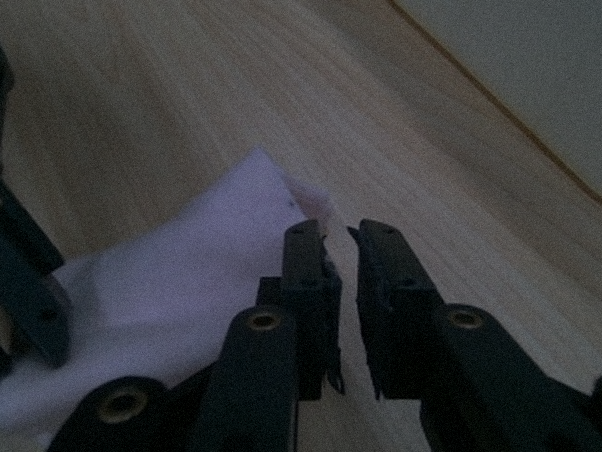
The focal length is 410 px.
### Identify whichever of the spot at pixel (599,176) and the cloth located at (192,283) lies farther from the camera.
The spot at pixel (599,176).

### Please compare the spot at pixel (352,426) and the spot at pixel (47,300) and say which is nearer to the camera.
The spot at pixel (47,300).

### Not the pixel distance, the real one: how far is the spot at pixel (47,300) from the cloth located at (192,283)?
30 mm.

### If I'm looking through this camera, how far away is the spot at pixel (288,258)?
76 mm.

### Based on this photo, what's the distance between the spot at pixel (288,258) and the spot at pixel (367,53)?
157 mm.

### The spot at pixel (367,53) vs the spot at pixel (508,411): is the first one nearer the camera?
No.

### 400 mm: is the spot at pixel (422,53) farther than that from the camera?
No.

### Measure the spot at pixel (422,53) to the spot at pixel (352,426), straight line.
173 mm.

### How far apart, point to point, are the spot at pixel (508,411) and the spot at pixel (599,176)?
145 mm.

